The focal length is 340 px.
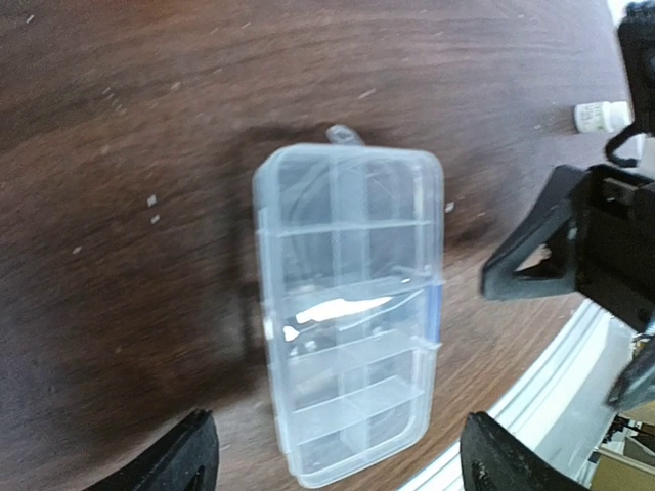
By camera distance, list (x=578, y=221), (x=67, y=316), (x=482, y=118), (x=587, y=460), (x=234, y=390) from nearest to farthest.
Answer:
(x=67, y=316) < (x=234, y=390) < (x=578, y=221) < (x=482, y=118) < (x=587, y=460)

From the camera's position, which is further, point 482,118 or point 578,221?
point 482,118

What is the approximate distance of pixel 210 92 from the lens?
100 millimetres

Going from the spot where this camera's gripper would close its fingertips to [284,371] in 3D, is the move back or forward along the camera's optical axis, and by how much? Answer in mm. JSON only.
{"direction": "forward", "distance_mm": 25}

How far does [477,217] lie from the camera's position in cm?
17.7

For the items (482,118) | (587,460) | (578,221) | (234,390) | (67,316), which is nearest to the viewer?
(67,316)

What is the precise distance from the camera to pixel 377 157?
0.403 feet

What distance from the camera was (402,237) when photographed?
5.31 inches

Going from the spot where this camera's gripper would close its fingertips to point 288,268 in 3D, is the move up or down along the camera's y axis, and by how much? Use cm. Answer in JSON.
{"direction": "up", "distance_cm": 4.9}

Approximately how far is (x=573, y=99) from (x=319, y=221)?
294 mm

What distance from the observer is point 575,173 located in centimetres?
13.2

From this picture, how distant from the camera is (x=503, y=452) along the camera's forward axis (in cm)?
6.7

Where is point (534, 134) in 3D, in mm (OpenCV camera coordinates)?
(140, -86, 207)

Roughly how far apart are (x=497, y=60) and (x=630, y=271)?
5.78 inches

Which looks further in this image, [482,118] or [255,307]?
[482,118]

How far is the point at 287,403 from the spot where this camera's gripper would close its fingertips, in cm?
3.1

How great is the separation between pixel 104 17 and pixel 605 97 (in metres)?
0.49

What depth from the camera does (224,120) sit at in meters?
0.10

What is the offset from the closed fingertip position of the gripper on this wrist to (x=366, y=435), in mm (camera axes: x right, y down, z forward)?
(12, 24, 41)

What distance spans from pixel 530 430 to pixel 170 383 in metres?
0.32

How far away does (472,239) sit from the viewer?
17.7 cm

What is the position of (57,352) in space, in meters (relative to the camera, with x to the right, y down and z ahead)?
(-0.090, 0.031, 0.083)

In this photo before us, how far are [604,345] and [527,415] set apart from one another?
9.59 inches

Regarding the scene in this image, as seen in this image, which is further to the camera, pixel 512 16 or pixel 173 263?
pixel 512 16

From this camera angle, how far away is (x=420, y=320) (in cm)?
14.5

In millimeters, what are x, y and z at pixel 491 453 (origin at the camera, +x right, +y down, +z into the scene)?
(40, 50, 72)

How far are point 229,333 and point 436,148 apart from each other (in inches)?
4.84
